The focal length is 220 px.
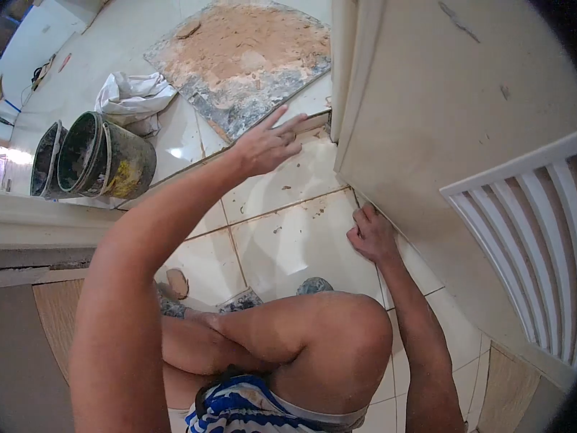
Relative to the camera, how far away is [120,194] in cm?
40.5

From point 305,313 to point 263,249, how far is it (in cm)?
22.5

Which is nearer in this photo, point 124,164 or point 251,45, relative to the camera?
point 124,164

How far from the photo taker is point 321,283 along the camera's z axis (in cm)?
40.9

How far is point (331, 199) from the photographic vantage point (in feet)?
1.600

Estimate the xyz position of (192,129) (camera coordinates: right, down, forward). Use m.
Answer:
(-0.223, -0.210, 0.465)

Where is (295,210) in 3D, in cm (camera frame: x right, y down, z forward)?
(1.5, -1.3, 49.7)

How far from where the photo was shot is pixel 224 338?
0.395 meters

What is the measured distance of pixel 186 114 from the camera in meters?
0.466

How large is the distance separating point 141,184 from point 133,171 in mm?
47

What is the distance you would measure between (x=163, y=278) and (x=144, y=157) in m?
0.327

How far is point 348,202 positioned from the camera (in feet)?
1.581

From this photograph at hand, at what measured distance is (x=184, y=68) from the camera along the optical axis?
460 mm

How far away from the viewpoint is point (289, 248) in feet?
1.624

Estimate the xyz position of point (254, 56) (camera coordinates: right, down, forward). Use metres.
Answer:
(-0.074, -0.394, 0.439)

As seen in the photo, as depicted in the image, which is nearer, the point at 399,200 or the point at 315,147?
the point at 399,200

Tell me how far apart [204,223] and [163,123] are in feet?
0.952

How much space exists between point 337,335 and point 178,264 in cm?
44.7

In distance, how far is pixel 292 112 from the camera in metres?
0.437

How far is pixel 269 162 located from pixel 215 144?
15.4 centimetres
